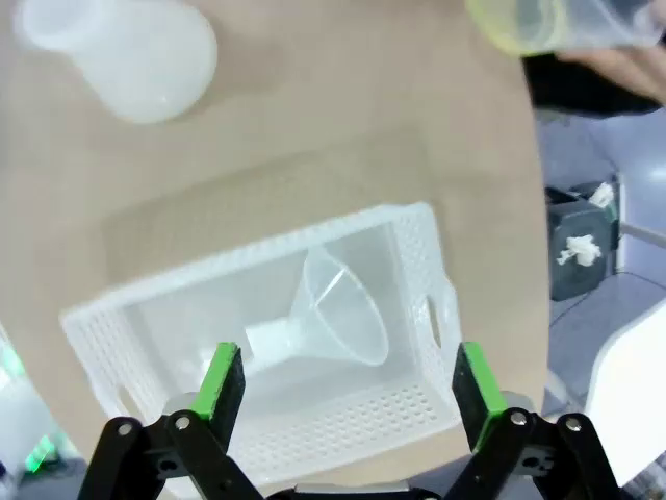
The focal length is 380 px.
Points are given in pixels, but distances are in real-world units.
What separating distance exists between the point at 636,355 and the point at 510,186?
434 mm

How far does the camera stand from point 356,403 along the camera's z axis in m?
0.368

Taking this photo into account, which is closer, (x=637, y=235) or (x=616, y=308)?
(x=637, y=235)

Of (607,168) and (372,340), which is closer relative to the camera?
(372,340)

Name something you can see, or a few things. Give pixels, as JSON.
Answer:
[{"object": "flask", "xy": [136, 53]}, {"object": "clear funnel", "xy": [339, 313]}]

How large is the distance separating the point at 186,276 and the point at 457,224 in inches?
9.49

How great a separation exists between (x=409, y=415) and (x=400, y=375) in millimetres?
50

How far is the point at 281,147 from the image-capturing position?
0.297m

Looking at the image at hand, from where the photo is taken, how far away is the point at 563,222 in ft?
2.833

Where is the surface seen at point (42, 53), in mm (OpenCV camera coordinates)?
(-267, -184, 231)

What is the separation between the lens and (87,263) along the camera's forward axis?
292 mm

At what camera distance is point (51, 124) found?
25.2 centimetres

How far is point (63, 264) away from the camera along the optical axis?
287 mm

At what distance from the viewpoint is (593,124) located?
135.8 cm

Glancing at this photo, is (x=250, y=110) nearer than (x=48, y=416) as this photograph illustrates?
Yes

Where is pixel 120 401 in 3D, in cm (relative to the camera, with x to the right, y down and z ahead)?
(-17.9, 12.1, 26.3)

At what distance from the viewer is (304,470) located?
30.2 cm

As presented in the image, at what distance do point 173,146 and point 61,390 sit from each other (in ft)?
0.960
